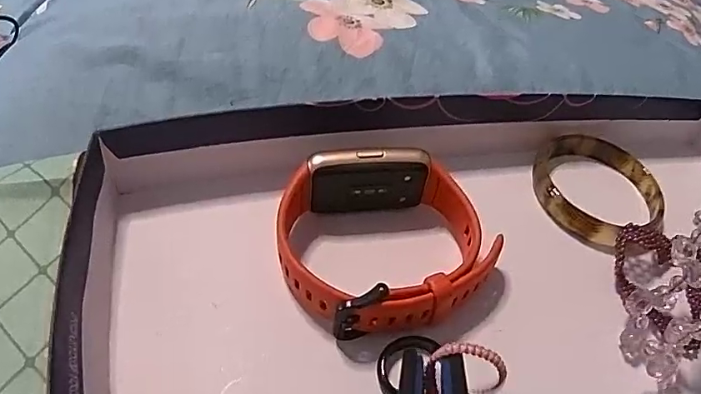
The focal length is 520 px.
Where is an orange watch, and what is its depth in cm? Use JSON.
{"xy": [378, 179], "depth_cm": 17.5}
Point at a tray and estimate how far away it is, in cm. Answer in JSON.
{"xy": [193, 374], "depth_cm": 13.4}
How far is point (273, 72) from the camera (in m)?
0.350
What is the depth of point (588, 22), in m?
0.573
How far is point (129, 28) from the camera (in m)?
0.332
